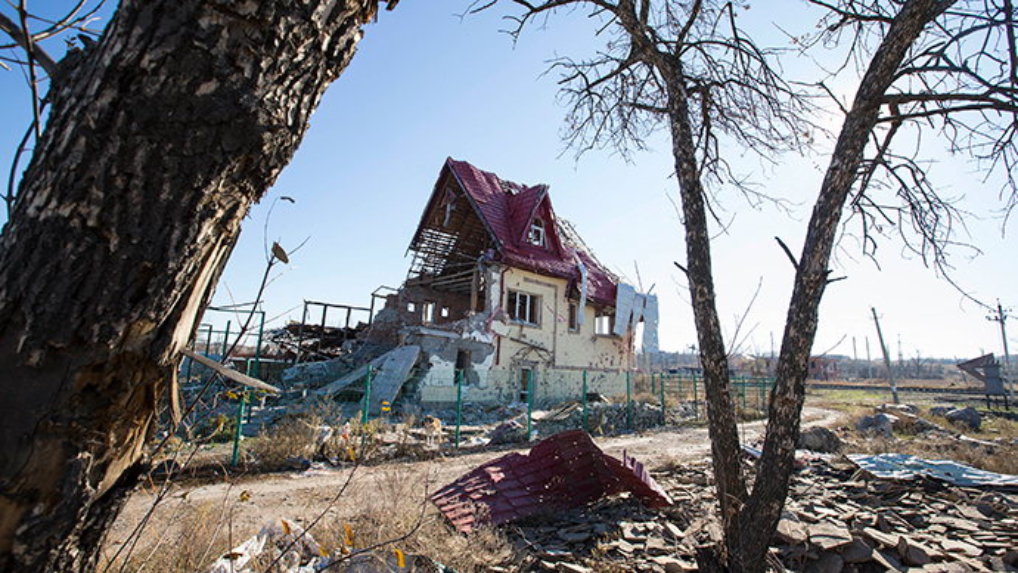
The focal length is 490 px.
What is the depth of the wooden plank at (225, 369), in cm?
172.9
